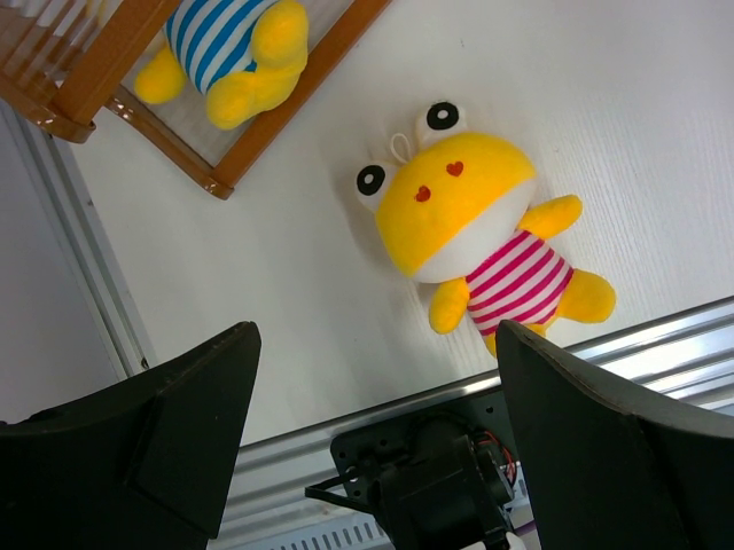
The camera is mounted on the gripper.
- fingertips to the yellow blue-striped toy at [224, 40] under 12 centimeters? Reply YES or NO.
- NO
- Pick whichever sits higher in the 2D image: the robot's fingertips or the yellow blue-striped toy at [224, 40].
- the yellow blue-striped toy at [224, 40]
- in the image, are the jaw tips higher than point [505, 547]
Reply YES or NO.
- YES
